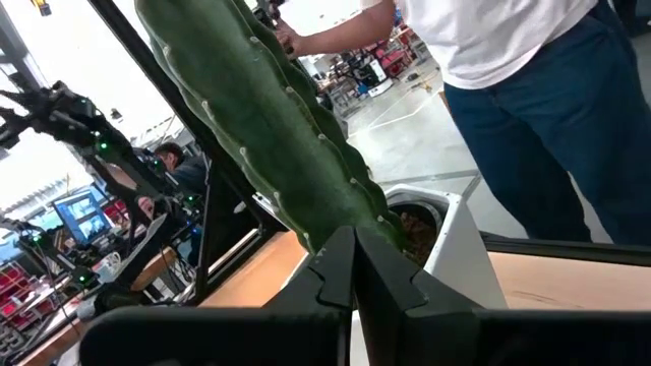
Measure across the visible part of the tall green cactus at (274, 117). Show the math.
True size: about 5.9 cm
Edges: (229, 152), (312, 89)
Size in pixels = sqrt((312 - 229)^2 + (152 - 89)^2) = 104 px
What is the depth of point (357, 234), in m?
0.098
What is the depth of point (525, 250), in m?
0.337
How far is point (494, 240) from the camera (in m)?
0.372
